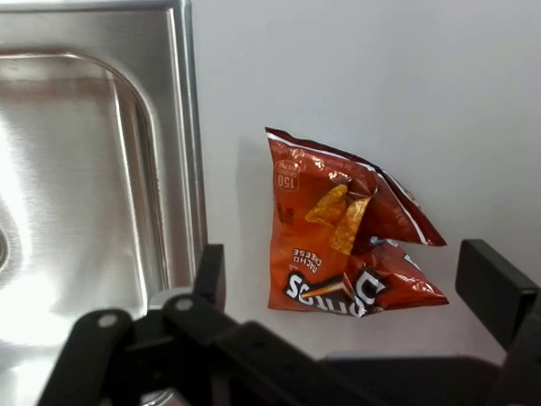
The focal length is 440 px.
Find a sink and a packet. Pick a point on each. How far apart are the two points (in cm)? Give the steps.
Sink: at (178, 149), depth ≈ 30.0 cm
Packet: at (315, 238), depth ≈ 29.3 cm
Difference in the image plane ≈ 11.2 cm
Depth difference = 30.0 − 29.3 = 0.7 cm
Distance = √(difference in the image plane² + depth difference²) = √(11.2² + 0.7²) = 11.2 cm
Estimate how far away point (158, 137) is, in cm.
29.6
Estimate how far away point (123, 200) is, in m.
0.42
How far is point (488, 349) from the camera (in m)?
0.43
